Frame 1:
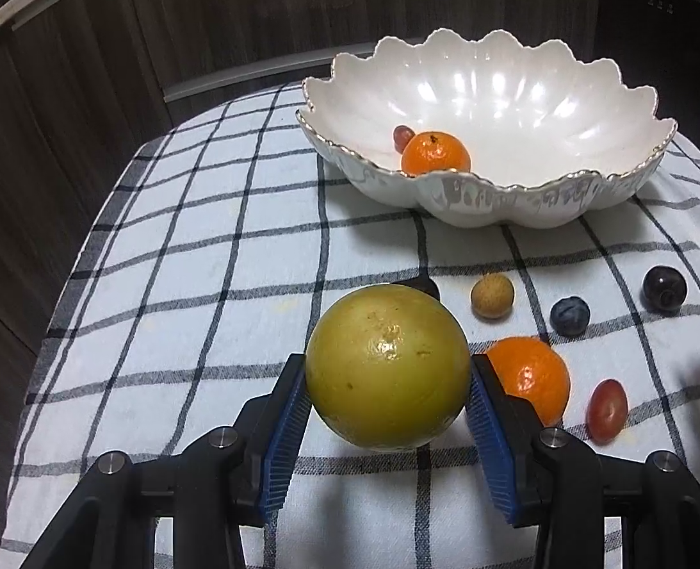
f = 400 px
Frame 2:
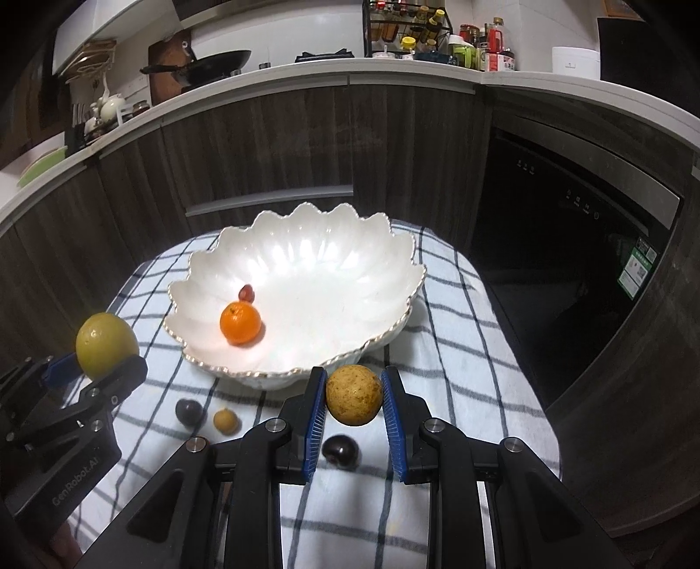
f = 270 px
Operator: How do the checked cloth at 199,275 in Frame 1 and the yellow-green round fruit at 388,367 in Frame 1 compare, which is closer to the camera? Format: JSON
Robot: {"result": "yellow-green round fruit"}
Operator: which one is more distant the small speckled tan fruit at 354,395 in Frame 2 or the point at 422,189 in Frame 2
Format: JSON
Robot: {"result": "point at 422,189 in Frame 2"}
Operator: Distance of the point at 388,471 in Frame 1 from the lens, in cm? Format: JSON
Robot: {"result_cm": 15.4}
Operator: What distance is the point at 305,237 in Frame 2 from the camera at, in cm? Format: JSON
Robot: {"result_cm": 37.8}
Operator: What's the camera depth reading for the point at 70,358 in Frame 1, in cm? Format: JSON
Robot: {"result_cm": 21.7}
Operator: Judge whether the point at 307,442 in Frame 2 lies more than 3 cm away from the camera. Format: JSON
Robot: {"result": true}
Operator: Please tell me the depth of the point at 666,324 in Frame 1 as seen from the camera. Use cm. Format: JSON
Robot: {"result_cm": 16.8}
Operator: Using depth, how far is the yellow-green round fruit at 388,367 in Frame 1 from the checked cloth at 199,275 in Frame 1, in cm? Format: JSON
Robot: {"result_cm": 19.4}
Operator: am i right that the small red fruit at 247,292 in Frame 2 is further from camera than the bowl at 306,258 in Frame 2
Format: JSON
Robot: {"result": false}
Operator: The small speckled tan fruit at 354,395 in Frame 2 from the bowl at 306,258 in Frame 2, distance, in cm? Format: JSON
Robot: {"result_cm": 29.8}
